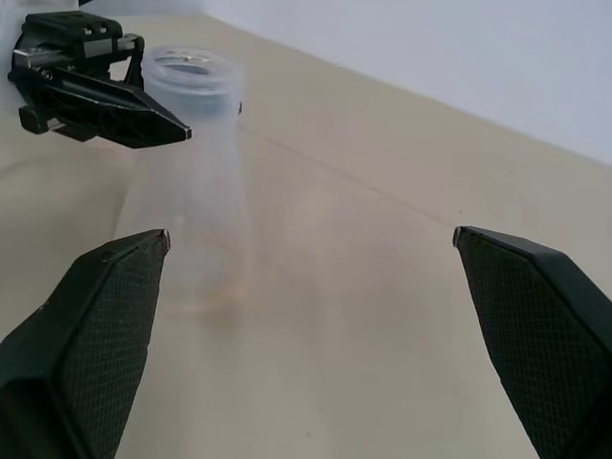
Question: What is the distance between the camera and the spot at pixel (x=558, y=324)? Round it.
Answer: The distance from the camera to the spot at pixel (x=558, y=324) is 7 cm.

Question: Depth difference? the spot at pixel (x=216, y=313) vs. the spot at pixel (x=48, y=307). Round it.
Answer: Measured from the camera, the spot at pixel (x=216, y=313) sits behind the spot at pixel (x=48, y=307) by 18 cm.

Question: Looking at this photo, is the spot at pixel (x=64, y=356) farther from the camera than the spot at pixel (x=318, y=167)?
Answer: no

